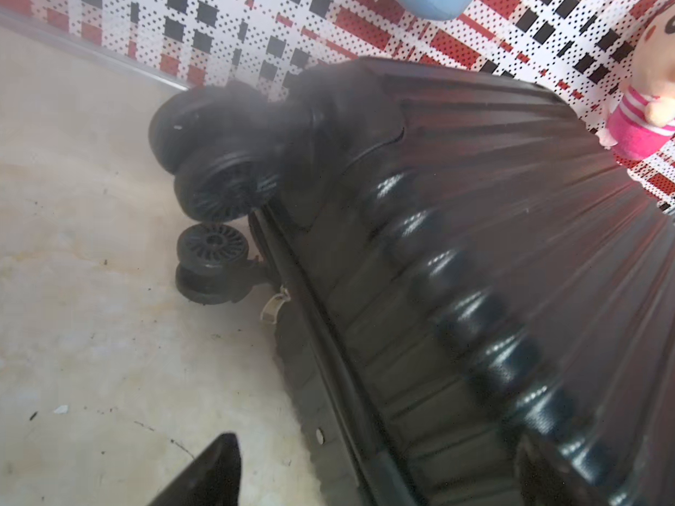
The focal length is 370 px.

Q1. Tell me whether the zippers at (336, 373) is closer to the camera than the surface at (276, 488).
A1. yes

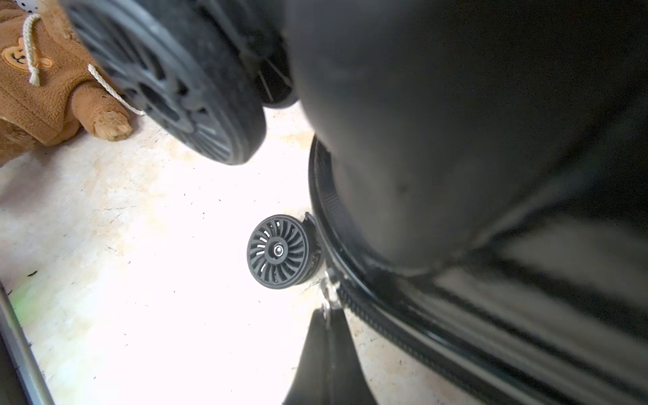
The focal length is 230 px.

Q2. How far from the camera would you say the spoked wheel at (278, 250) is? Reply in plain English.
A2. About 19.3 centimetres.

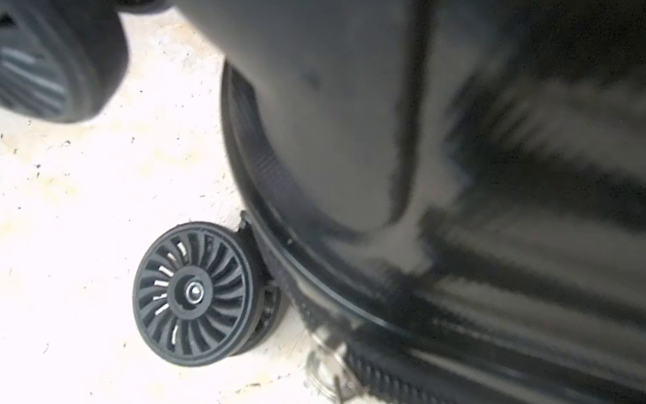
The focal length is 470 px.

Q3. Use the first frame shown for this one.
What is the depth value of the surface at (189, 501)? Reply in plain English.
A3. Maybe 7.6 centimetres.

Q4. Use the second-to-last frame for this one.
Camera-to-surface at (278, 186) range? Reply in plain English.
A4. Its depth is about 25.2 centimetres.

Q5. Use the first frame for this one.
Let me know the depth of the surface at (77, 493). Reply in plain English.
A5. Roughly 23.2 centimetres.

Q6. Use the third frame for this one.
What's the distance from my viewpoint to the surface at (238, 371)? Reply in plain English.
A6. 21.3 centimetres, roughly.

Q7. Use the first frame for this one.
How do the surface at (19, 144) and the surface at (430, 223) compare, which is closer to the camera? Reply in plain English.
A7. Looks like the surface at (430, 223).

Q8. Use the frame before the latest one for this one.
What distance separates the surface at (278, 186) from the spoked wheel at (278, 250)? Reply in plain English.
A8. Straight line: 8.1 centimetres.

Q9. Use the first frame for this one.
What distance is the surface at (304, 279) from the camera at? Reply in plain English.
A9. That's 21.1 centimetres.

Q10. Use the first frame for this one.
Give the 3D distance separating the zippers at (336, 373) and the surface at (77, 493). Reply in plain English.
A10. Approximately 16.9 centimetres.

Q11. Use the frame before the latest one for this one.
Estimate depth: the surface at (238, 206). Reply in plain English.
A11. Approximately 24.5 centimetres.

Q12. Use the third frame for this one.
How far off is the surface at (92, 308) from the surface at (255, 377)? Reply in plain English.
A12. I'd say 9.0 centimetres.

